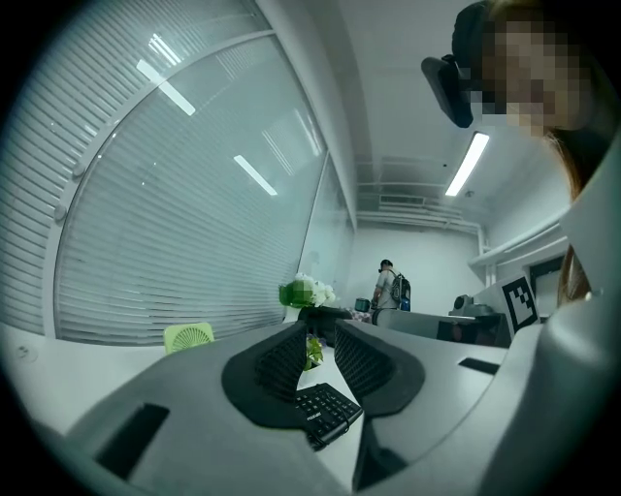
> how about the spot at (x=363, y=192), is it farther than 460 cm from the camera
No.
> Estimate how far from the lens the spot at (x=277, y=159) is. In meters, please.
0.687 m.
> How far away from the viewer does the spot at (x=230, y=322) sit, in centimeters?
54.7 cm.
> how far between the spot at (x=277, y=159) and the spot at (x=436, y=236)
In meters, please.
3.178 m.
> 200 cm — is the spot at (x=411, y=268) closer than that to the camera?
No.
